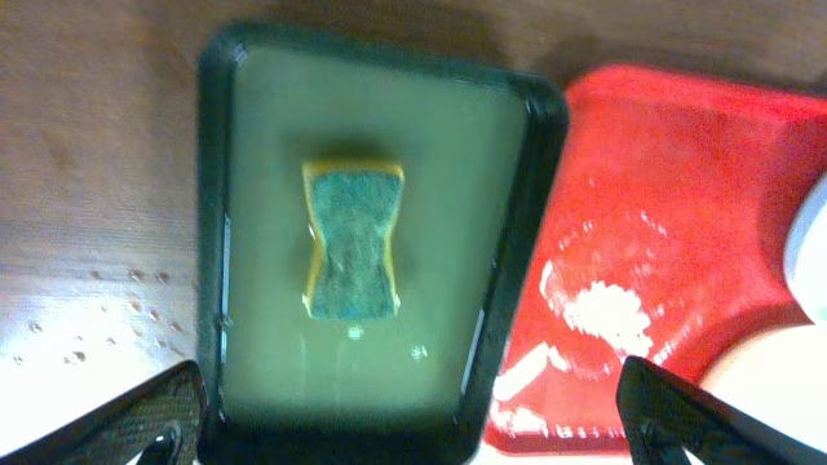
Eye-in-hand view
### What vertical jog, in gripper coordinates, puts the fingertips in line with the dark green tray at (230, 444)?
18.7 cm down

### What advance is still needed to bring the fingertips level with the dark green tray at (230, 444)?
Roughly 12.3 cm

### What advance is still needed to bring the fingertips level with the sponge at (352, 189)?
Roughly 14.8 cm

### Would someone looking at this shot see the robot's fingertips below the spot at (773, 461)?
No

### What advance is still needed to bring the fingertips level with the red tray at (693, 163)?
Roughly 21.5 cm

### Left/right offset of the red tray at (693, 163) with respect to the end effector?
19.7 cm right

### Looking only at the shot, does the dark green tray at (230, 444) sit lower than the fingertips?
Yes

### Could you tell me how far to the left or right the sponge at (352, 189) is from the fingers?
3.4 cm left

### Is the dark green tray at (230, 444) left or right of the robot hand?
Left

